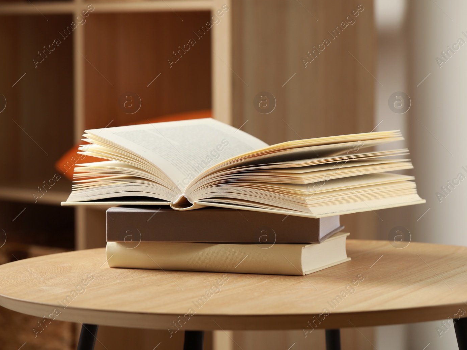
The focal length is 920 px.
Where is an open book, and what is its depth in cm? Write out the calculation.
Pixel: (240, 169)
Opposite edges: (78, 166), (412, 177)
Apparent size = sqrt((412 - 78)^2 + (177 - 166)^2) = 334 px
Actual size ≈ 27.1 cm
Distance from the camera = focal length * actual size / apparent size = 920 * 27.1 / 334 = 74.6 cm
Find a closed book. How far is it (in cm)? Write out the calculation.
Pixel: (231, 256)
Opposite edges: (108, 256), (349, 258)
Apparent size = sqrt((349 - 108)^2 + (258 - 256)^2) = 241 px
Actual size ≈ 19.4 cm
Distance from the camera = focal length * actual size / apparent size = 920 * 19.4 / 241 = 74.1 cm
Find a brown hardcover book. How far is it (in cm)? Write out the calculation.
Pixel: (214, 226)
Opposite edges: (108, 223), (342, 228)
Apparent size = sqrt((342 - 108)^2 + (228 - 223)^2) = 234 px
Actual size ≈ 18.7 cm
Distance from the camera = focal length * actual size / apparent size = 920 * 18.7 / 234 = 73.5 cm
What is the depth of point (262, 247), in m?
0.721
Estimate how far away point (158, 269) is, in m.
0.747
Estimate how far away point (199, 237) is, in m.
0.732
